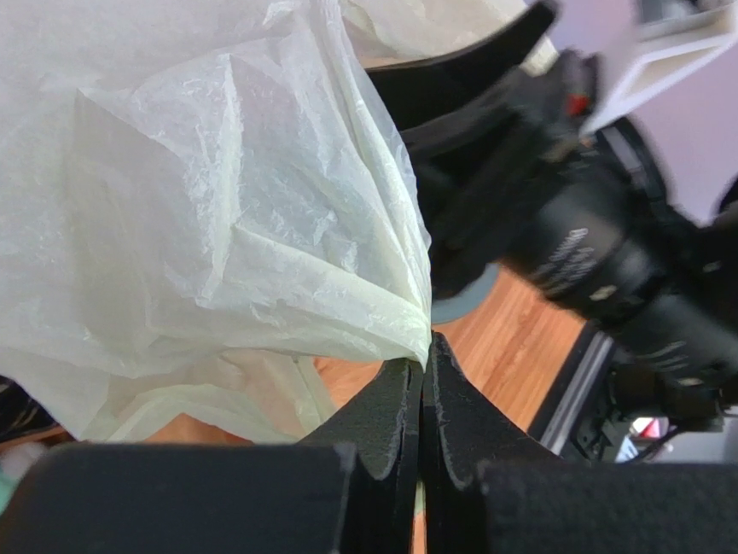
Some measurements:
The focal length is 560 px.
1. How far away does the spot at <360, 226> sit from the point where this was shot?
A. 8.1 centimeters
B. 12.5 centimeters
B
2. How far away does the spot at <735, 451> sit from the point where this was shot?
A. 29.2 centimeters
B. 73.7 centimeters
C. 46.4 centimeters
B
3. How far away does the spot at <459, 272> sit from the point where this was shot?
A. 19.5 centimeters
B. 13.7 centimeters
A
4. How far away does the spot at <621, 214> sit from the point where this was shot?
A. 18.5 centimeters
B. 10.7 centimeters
A
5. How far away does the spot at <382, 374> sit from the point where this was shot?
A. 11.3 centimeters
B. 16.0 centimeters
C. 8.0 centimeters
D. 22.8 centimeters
A
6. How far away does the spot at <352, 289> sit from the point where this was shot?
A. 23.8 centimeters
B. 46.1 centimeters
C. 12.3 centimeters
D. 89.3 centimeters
C
